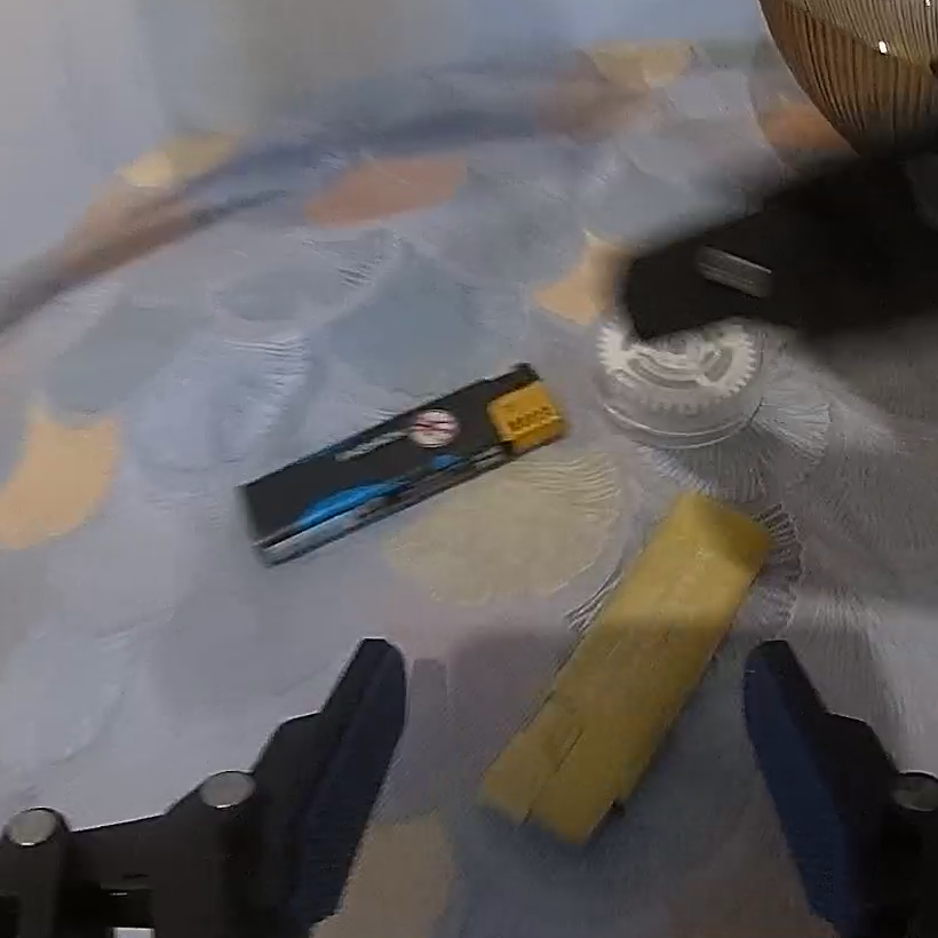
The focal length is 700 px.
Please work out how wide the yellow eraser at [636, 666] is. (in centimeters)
2.3

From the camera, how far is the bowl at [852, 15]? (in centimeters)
28.0

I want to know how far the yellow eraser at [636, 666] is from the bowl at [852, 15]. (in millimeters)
336

